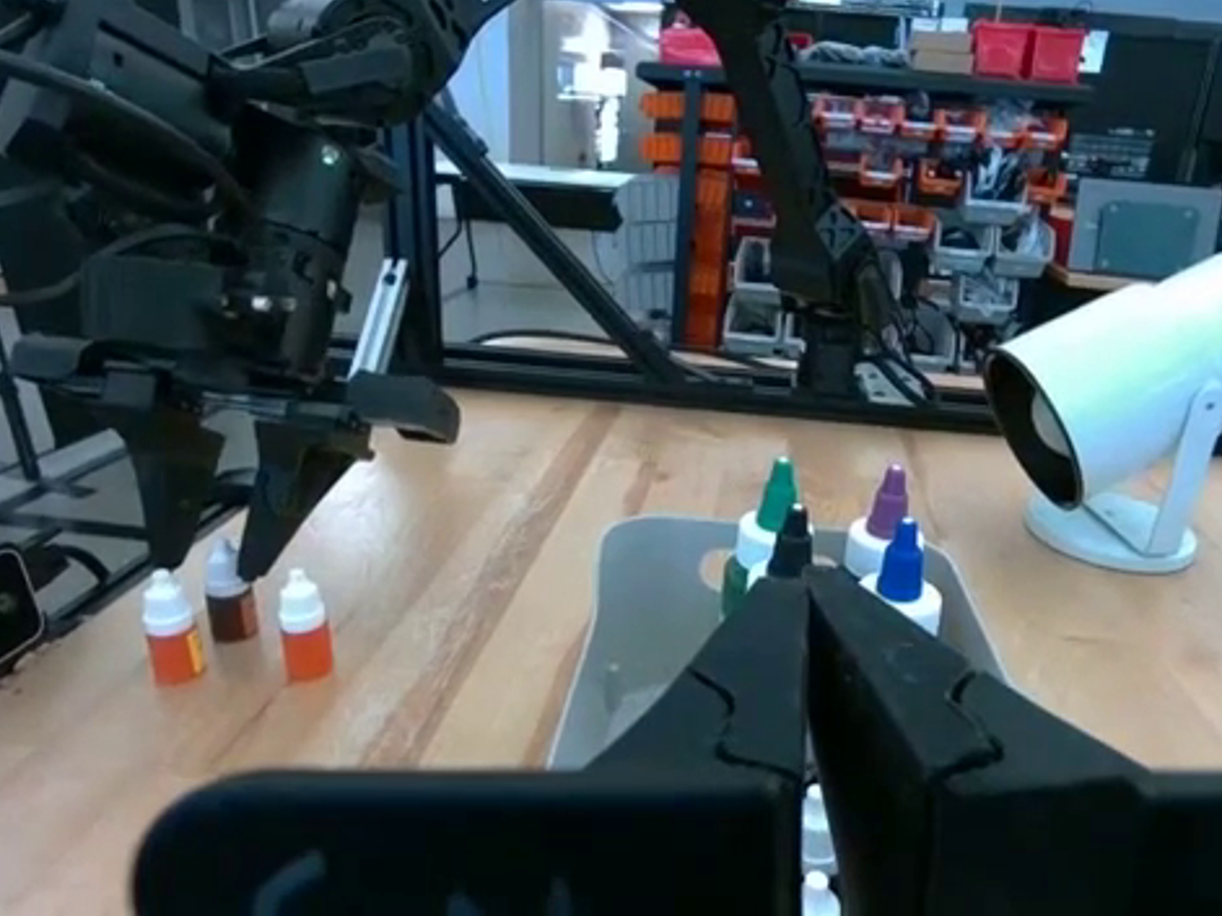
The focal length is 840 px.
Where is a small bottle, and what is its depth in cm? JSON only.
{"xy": [172, 621], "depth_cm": 34.3}
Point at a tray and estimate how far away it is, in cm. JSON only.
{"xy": [655, 618], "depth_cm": 34.3}
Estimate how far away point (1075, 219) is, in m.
2.101
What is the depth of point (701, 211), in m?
2.451
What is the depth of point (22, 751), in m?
0.308
